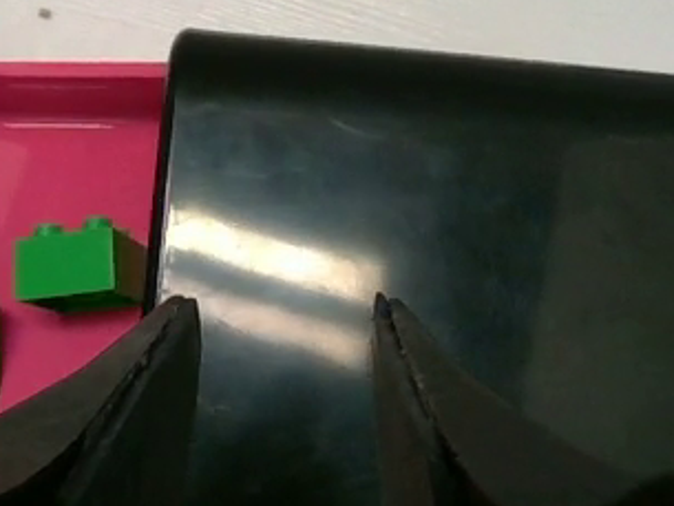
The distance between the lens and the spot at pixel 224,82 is ten inches.
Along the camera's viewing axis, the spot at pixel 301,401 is nine inches out.
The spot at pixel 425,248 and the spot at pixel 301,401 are two inches apart.
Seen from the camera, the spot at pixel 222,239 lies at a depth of nine inches.
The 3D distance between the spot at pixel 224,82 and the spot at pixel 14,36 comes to nine inches.
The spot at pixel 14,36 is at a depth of seventeen inches.
